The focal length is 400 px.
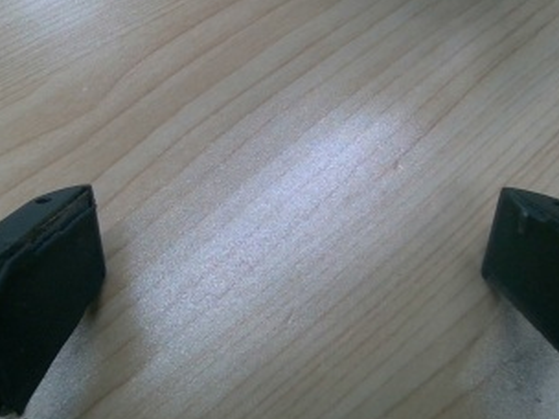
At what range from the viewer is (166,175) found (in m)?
0.11

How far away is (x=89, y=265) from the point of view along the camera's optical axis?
8.0cm

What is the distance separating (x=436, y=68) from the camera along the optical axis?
0.12 m

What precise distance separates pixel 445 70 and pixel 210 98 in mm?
73

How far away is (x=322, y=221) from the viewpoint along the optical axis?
10.3 cm

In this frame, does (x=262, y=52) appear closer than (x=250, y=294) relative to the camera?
No

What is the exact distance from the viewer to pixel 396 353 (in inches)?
3.63

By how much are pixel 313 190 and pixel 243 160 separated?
2.1 centimetres

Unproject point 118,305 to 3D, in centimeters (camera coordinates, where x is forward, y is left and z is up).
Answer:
(9.3, 3.8, -2.3)

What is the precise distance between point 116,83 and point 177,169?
0.116ft

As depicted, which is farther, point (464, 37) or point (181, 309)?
point (464, 37)

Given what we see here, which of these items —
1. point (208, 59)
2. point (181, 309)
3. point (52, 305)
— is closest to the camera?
point (52, 305)

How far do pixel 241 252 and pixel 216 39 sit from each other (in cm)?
7.0

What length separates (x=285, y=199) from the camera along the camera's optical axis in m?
0.10

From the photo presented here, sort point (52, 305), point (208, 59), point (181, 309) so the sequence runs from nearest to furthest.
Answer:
point (52, 305)
point (181, 309)
point (208, 59)

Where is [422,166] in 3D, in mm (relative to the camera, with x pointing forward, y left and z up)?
(111, -39, 12)

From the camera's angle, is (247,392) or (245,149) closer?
(247,392)

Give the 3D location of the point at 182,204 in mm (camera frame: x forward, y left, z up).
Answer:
(103, 25, 1)

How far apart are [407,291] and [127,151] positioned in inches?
3.22

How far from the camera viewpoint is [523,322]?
0.10m

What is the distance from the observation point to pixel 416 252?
102mm

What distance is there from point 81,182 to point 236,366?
0.204 feet

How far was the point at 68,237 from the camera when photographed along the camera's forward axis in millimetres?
72
